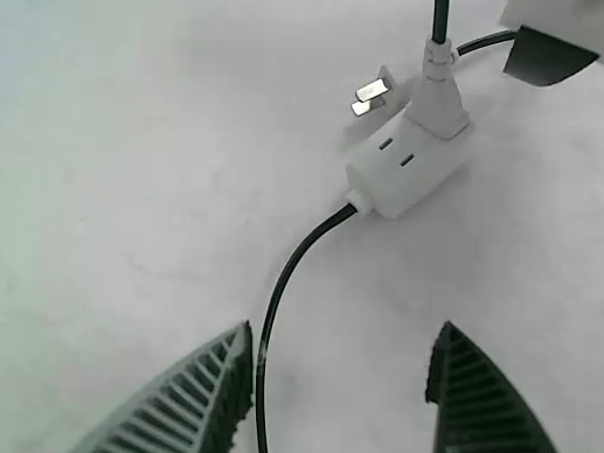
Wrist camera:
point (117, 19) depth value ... 30.4 centimeters
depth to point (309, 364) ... 19.8 centimeters
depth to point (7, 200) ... 26.6 centimeters
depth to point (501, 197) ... 20.9 centimeters
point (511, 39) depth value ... 23.8 centimeters
